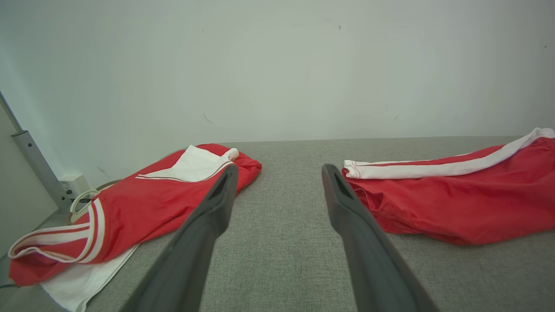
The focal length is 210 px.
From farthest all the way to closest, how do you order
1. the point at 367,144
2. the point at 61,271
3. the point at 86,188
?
the point at 86,188, the point at 367,144, the point at 61,271

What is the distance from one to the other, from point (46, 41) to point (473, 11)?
111.5 cm

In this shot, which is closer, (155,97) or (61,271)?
(61,271)

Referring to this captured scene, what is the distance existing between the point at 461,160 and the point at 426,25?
0.40m

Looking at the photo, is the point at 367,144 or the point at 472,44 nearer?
the point at 367,144

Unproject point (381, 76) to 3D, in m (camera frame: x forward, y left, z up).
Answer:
(0.545, -0.277, 0.232)

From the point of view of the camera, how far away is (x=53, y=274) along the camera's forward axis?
206mm

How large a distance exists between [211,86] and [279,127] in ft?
0.72

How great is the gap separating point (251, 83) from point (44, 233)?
19.66 inches

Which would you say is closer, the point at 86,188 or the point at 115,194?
the point at 115,194

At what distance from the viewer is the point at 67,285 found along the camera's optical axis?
204mm

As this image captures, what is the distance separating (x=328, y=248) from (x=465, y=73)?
0.63m

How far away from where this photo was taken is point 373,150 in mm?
390

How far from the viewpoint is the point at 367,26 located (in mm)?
500

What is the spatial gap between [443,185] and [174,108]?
645mm

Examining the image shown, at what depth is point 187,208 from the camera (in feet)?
0.84

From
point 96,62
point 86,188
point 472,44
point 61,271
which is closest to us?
point 61,271

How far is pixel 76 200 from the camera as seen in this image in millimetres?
597

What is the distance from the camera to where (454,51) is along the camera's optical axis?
508 millimetres

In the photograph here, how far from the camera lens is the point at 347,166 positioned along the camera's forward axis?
0.956 ft

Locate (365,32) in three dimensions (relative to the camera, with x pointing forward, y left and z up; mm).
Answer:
(505, -219, 325)

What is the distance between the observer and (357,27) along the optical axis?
0.50 metres

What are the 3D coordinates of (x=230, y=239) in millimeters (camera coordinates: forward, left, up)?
(232, 50, -83)
